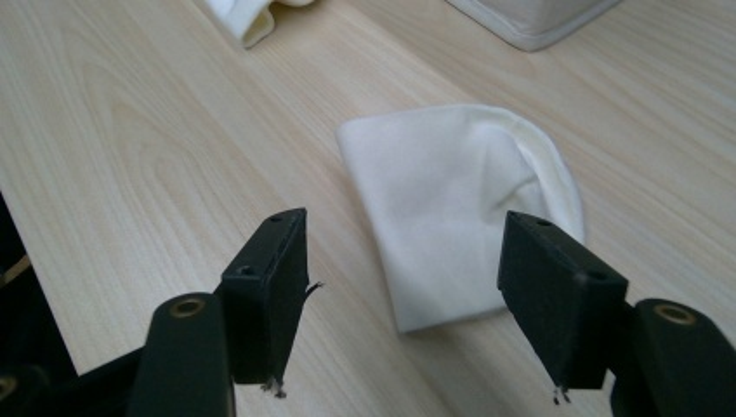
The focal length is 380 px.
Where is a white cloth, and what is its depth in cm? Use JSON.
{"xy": [453, 164], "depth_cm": 15.1}
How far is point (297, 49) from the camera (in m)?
0.21
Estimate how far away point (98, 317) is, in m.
0.16
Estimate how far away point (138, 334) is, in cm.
15.5
